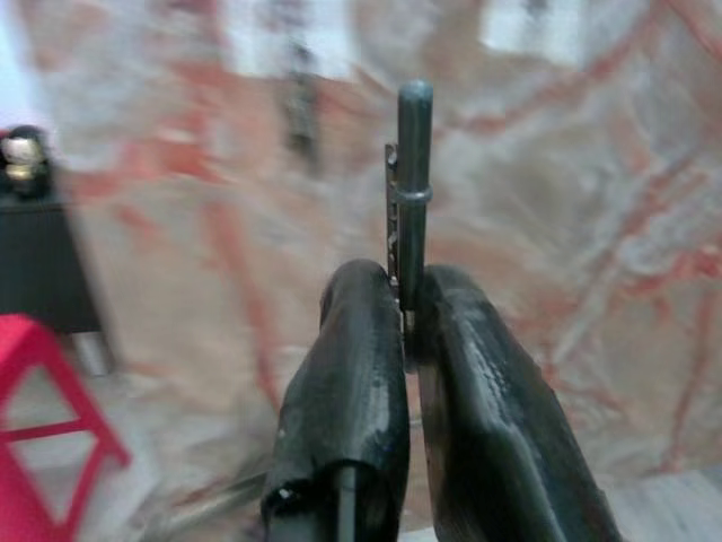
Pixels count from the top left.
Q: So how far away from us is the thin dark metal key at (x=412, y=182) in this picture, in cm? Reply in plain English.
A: The thin dark metal key at (x=412, y=182) has a depth from the camera of 8.1 cm.
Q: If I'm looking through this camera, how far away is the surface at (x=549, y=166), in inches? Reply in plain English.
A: The camera sees the surface at (x=549, y=166) at a depth of 18.3 in.
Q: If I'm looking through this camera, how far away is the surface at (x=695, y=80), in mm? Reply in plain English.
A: In this image, the depth of the surface at (x=695, y=80) is roughly 463 mm.
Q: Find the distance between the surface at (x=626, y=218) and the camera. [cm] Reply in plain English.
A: Seen from the camera, the surface at (x=626, y=218) lies at a depth of 51.8 cm.
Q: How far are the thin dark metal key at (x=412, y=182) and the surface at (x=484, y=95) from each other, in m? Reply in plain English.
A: A straight line from the thin dark metal key at (x=412, y=182) to the surface at (x=484, y=95) would be 0.378 m long.
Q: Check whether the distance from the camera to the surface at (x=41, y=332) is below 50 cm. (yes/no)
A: no
